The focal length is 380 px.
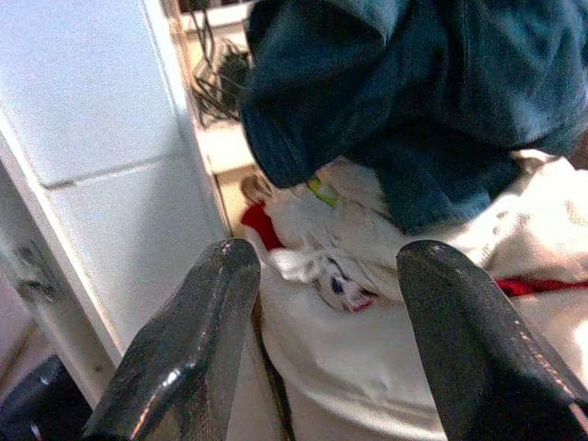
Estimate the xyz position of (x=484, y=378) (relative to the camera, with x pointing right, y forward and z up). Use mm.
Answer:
(31, 61, -26)

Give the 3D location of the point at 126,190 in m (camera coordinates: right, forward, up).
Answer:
(-0.138, 0.302, 0.024)

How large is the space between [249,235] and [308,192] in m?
0.073

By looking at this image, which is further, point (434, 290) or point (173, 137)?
point (173, 137)

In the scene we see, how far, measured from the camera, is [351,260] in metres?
0.300

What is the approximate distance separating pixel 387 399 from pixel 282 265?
0.431ft

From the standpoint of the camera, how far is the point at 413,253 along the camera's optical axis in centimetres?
9.4

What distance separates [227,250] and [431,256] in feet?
0.152

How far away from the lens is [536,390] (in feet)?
0.177

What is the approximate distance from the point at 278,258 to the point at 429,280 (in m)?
0.242

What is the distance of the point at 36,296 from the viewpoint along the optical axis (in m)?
0.313

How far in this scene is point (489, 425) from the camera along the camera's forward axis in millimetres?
62

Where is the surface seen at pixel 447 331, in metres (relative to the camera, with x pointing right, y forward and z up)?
(0.030, 0.075, -0.022)

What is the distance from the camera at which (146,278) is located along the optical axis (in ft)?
1.117

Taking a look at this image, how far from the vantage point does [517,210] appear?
0.882 ft

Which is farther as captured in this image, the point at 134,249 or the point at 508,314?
the point at 134,249

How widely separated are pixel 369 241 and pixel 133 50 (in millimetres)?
220

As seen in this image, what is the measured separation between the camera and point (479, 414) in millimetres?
65

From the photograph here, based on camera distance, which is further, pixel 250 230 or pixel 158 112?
pixel 250 230

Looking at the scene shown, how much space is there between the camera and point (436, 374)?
83 millimetres

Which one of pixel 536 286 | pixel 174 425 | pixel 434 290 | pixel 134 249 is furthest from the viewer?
pixel 134 249

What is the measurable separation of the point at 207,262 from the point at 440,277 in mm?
50

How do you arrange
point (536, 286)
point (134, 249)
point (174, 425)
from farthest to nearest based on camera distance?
point (134, 249), point (536, 286), point (174, 425)
